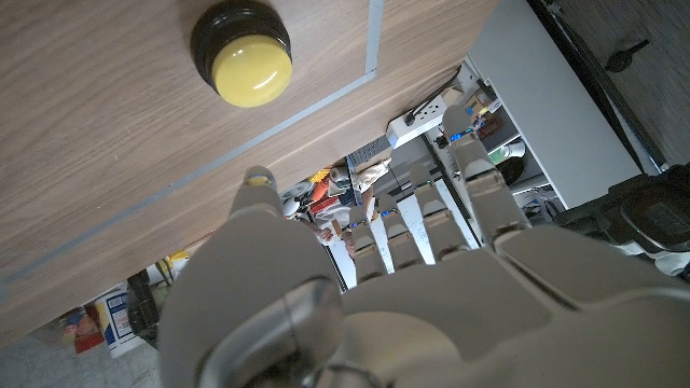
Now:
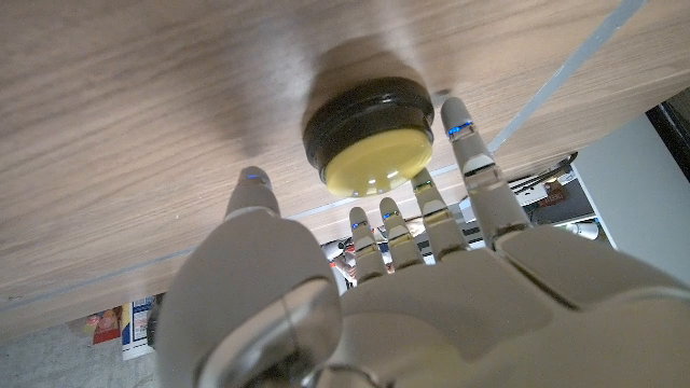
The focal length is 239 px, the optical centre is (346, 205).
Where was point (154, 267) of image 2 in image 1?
[114, 231]
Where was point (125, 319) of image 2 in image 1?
[104, 322]
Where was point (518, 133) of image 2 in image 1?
[384, 47]
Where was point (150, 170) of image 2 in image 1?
[77, 101]
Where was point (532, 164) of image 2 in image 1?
[425, 82]
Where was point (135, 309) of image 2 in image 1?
[112, 310]
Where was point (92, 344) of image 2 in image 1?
[75, 354]
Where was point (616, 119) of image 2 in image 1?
[465, 28]
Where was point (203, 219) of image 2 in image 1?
[141, 160]
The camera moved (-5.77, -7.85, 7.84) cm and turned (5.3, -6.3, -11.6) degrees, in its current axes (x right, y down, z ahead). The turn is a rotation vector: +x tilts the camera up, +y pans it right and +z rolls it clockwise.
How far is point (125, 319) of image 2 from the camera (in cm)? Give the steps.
In image 1: (104, 322)
Lens distortion: small, but non-square pixels can throw off triangulation
Estimated depth ~ 86.7 cm
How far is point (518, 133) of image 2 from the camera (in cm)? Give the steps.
In image 1: (384, 47)
Lens distortion: small, but non-square pixels can throw off triangulation
Estimated depth ~ 25.1 cm
